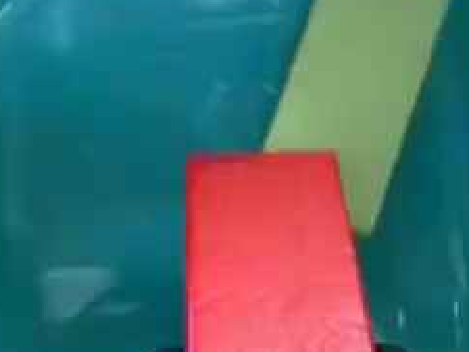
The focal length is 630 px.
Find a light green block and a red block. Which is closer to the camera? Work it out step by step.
Light green block: pixel (358, 81), depth ≈ 14.5 cm
Red block: pixel (279, 322), depth ≈ 10.3 cm
Comparison: 10.3 < 14.5
Answer: red block
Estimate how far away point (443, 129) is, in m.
0.160
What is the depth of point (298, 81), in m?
0.143
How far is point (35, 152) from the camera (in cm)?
14.7
